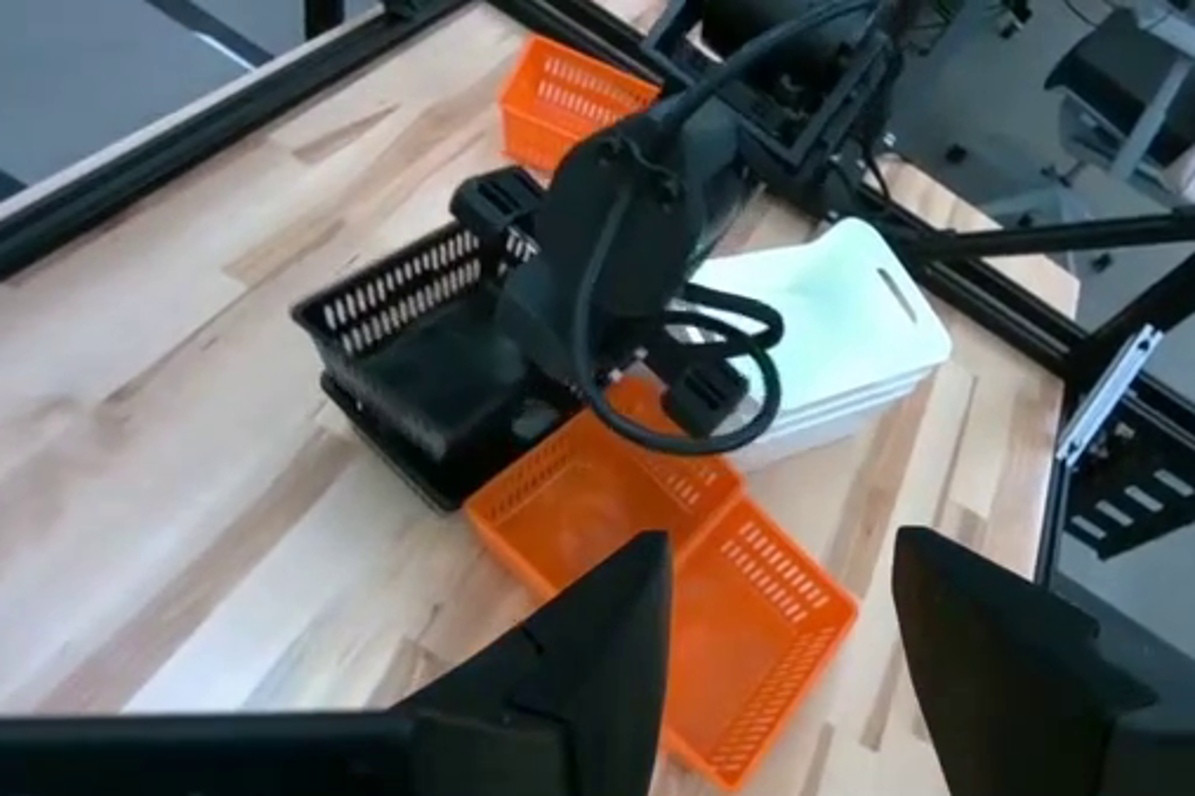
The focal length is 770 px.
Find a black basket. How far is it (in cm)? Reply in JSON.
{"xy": [439, 392], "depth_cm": 41.4}
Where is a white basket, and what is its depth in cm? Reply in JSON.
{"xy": [863, 342], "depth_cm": 55.9}
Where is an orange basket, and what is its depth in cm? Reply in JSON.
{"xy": [566, 95], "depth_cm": 70.8}
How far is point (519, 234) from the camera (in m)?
0.393
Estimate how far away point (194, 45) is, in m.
1.654
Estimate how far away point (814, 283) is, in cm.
58.3
